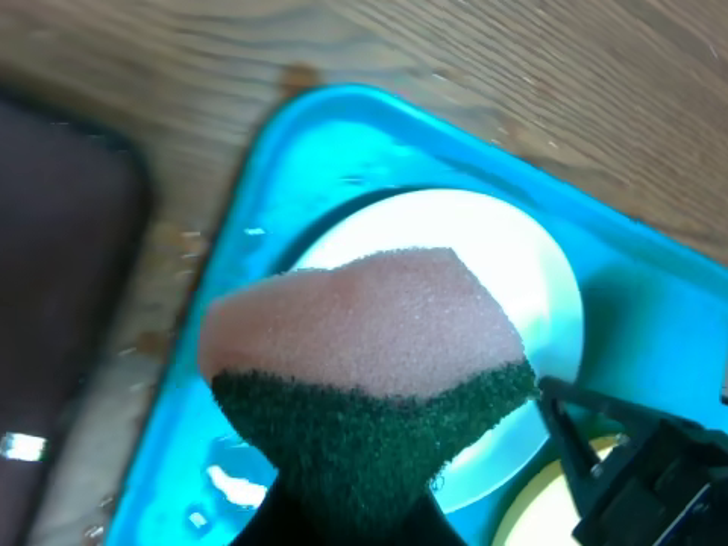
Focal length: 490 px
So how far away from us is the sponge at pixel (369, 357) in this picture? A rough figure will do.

Roughly 7 centimeters

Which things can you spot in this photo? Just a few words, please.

Sponge, white dish, blue tray, black gripper, wooden table

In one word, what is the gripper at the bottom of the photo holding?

Sponge

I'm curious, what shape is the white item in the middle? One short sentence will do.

It is round.

